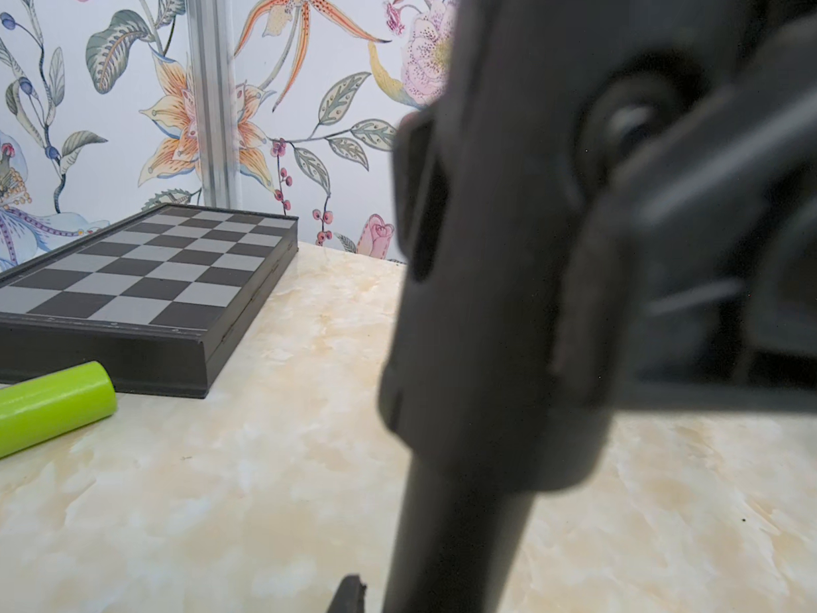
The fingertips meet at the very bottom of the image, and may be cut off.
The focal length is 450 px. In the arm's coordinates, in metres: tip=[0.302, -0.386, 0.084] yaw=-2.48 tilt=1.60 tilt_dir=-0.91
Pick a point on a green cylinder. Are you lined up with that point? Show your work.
Green cylinder: pixel (38, 409)
Where the gripper would land if it went straight down: below the image
Error right in the image ≈ -0.178 m
Error up in the image ≈ 0.122 m
Image right, in the arm's axes = (cos(yaw), sin(yaw)) = (cos(-2.48), sin(-2.48)) = (-0.789, -0.614)
Image up, in the arm's axes = (-sin(yaw), cos(yaw)) = (0.614, -0.789)
Move = error right × image right + error up × image up = -0.178 × (-0.789, -0.614) + 0.122 × (0.614, -0.789) = (0.215, 0.013) m
Goal = tip + move = (0.302, -0.386) + (0.215, 0.013) = (0.517, -0.373) m
Distance to move = √(0.215² + 0.013²) = 0.215 m
Lined up (within 0.02 m)? 0.215 ≥ 0.02, so no
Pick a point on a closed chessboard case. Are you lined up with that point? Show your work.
Closed chessboard case: pixel (140, 285)
Where the gripper would land if it went straight down: below the image
Error right in the image ≈ -0.190 m
Error up in the image ≈ 0.241 m
Image right, in the arm's axes = (cos(yaw), sin(yaw)) = (cos(-2.48), sin(-2.48)) = (-0.789, -0.614)
Image up, in the arm's axes = (-sin(yaw), cos(yaw)) = (0.614, -0.789)
Move = error right × image right + error up × image up = -0.190 × (-0.789, -0.614) + 0.241 × (0.614, -0.789) = (0.298, -0.073) m
Goal = tip + move = (0.302, -0.386) + (0.298, -0.073) = (0.600, -0.459) m
Distance to move = √(0.298² + (-0.073)²) = 0.307 m
Lined up (within 0.02 m)? 0.307 ≥ 0.02, so no
